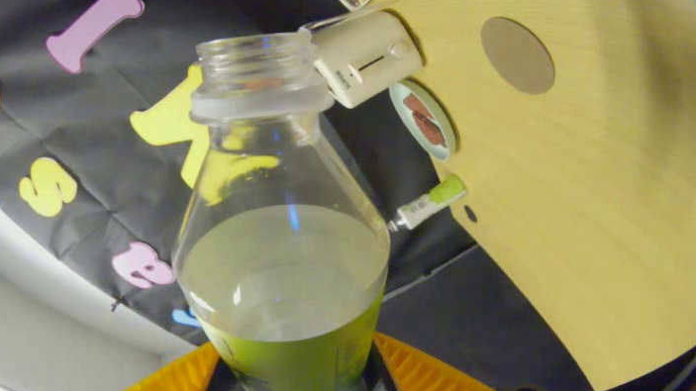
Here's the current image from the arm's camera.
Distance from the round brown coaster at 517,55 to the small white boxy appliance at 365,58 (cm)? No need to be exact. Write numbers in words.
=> Twenty-one centimetres
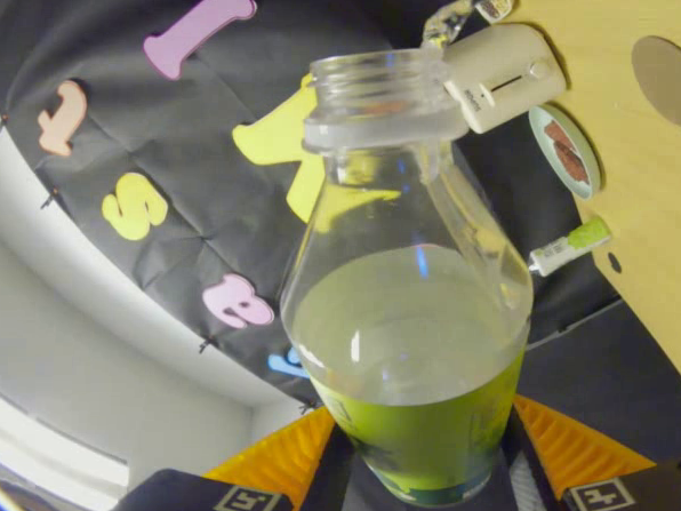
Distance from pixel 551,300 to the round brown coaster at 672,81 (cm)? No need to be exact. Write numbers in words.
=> Ninety-three centimetres
